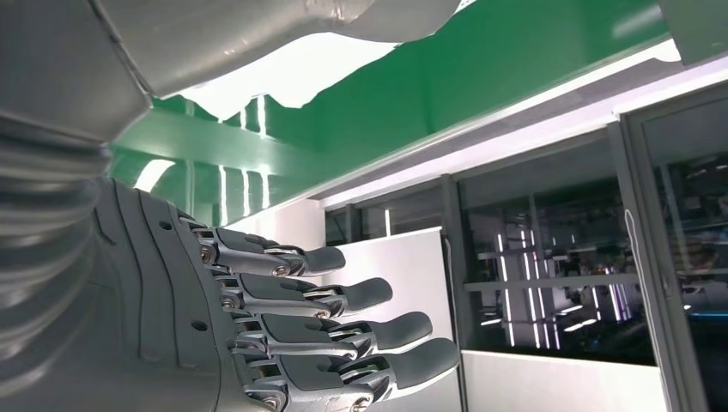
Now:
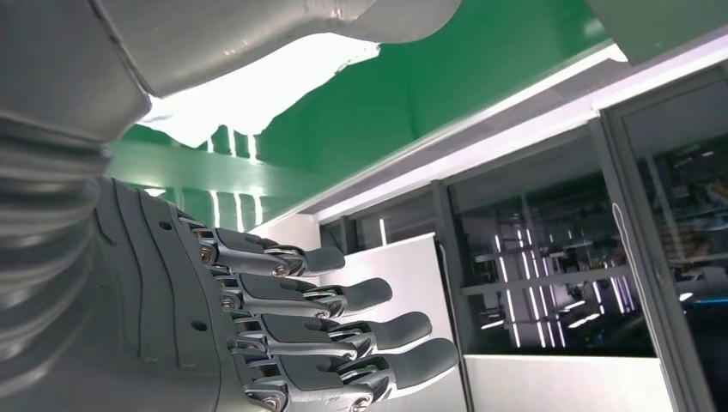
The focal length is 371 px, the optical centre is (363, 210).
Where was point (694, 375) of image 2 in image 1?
[694, 386]
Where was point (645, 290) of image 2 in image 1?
[650, 299]
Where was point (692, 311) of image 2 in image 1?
[696, 323]
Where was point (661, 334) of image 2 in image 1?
[663, 344]
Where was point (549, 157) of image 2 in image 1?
[564, 159]
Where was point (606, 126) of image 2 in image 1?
[625, 131]
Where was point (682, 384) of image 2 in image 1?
[681, 394]
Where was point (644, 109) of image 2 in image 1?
[666, 116]
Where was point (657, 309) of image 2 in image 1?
[661, 319]
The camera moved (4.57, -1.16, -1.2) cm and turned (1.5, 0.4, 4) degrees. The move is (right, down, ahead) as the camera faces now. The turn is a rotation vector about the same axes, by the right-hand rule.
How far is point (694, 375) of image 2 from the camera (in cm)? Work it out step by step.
Same point in image 1: (694, 386)
Lens distortion: small
With the camera's turn undone = (694, 386) rotated by (-1.5, -0.4, -4) degrees = (705, 373)
Shift in x = 705 − 694 = 11 px
Pixels from centre = 705 − 363 = 342 px
Depth = (focal length × move right − pixels from centre × move ahead) ÷ shift = (371 × 4.57 − 342 × (-1.2)) ÷ 11 = (1695.47 − (-410.4)) ÷ 11 = 2105.87 ÷ 11 = 191.4 cm
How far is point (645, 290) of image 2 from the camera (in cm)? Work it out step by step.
Same point in image 1: (650, 299)
Lens distortion: small
With the camera's turn undone = (650, 299) rotated by (-1.5, -0.4, -4) degrees = (653, 289)
Shift in x = 653 − 645 = 8 px, too small to triangulate
Depth ≈ 215.0 cm
